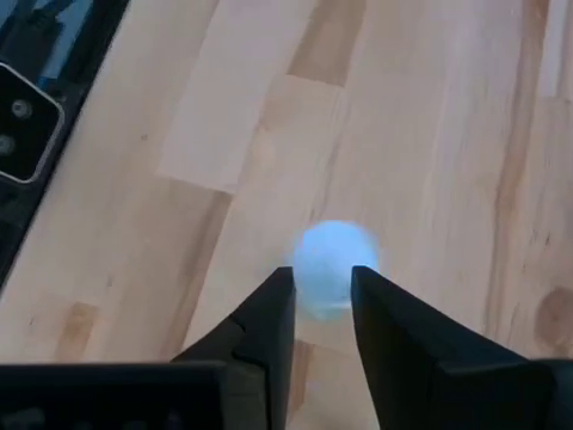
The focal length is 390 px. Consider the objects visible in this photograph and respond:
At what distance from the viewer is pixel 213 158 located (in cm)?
19.5

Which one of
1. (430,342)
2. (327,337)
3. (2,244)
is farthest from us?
(2,244)

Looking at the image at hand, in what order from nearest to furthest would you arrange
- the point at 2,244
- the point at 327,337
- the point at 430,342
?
the point at 430,342, the point at 327,337, the point at 2,244

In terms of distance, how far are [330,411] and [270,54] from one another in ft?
0.58

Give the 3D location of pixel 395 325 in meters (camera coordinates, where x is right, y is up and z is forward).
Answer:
(0.021, -0.021, 0.073)

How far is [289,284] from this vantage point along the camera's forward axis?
0.09 metres

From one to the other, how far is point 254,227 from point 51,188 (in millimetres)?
107

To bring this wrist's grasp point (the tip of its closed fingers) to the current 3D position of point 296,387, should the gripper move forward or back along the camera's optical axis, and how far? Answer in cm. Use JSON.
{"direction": "forward", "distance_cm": 5.6}

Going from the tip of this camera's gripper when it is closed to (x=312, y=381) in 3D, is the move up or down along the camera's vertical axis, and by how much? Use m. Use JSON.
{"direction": "down", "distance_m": 0.052}

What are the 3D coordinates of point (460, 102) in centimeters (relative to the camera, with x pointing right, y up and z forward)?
(8.7, 5.6, 19.1)

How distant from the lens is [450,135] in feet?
0.61

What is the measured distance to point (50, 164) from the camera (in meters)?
0.20

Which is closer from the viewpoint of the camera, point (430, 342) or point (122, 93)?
point (430, 342)

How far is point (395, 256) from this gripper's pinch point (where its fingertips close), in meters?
0.08

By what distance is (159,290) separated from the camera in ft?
0.59

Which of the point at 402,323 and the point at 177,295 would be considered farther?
the point at 177,295

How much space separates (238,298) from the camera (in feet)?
0.58

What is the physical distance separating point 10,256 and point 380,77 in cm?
20.5

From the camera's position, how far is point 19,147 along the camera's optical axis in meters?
0.18

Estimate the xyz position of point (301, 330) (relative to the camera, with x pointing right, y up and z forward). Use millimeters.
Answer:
(7, -51, 171)

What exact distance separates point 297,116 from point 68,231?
127 millimetres

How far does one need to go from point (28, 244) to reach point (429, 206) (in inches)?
7.70

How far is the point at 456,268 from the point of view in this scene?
17.2 centimetres

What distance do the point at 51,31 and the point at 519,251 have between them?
248 mm

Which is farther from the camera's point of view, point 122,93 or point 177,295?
point 122,93

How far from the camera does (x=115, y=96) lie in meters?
0.21

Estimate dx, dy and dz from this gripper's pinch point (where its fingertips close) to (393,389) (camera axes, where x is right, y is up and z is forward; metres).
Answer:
(0.009, -0.015, -0.034)
